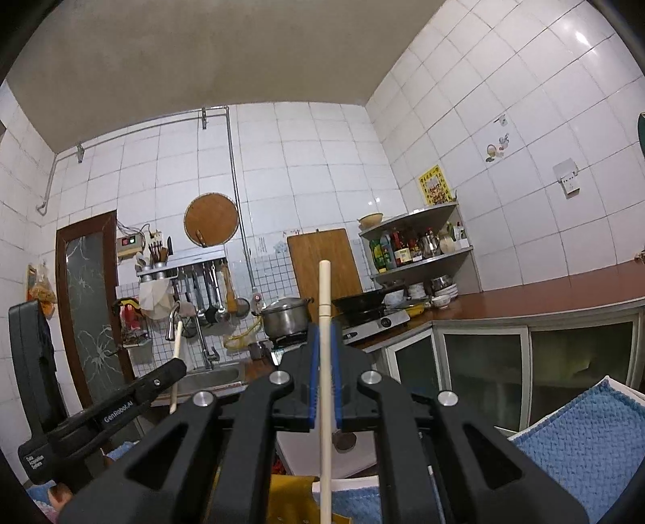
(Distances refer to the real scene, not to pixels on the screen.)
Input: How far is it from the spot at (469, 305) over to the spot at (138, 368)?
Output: 2.01 metres
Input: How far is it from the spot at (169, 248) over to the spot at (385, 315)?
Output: 1.33 metres
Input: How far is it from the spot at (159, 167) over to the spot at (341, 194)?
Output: 1.40 metres
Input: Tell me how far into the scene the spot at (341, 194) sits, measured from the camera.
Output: 1.83 metres
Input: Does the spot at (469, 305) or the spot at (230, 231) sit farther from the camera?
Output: the spot at (230, 231)
